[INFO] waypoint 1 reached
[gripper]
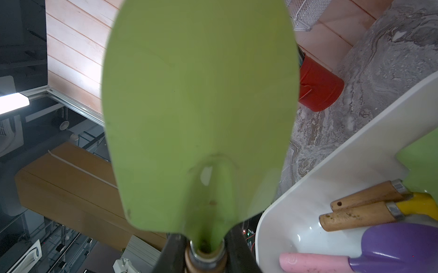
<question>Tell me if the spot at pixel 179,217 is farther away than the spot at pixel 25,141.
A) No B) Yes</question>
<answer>A</answer>
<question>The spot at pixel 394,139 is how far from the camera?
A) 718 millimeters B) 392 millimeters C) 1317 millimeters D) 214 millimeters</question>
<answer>D</answer>
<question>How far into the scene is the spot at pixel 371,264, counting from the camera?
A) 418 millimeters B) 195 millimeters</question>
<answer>B</answer>
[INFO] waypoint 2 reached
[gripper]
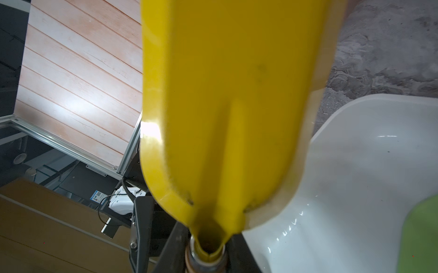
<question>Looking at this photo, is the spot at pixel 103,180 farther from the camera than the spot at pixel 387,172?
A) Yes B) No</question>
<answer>A</answer>
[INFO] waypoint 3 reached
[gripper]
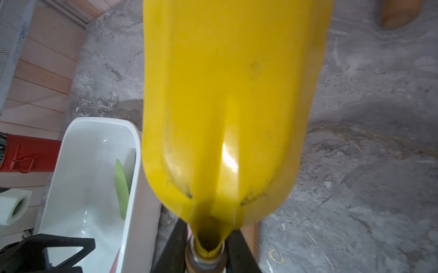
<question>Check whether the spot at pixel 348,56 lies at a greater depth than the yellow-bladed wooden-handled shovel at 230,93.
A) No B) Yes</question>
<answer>B</answer>
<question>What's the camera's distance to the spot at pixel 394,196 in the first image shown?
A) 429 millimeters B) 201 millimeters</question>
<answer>B</answer>
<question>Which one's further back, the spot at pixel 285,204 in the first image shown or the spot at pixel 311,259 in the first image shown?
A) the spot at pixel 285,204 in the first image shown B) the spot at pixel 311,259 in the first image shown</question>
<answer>A</answer>
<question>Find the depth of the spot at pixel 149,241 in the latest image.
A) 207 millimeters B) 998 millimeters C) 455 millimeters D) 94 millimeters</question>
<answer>A</answer>
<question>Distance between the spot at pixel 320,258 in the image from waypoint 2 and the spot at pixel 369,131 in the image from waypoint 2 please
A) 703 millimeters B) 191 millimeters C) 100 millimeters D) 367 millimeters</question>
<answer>B</answer>
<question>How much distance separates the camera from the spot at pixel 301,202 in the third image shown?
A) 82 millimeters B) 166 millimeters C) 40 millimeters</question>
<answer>B</answer>
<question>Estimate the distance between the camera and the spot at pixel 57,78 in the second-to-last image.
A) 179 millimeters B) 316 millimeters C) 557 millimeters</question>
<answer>C</answer>
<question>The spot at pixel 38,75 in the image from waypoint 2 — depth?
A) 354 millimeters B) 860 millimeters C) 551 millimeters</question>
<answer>C</answer>
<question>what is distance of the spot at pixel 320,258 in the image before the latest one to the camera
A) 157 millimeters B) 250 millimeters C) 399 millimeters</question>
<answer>B</answer>
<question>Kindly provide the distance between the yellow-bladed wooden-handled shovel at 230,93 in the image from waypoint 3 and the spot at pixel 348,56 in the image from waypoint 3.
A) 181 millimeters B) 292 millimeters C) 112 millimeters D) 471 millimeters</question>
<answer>A</answer>
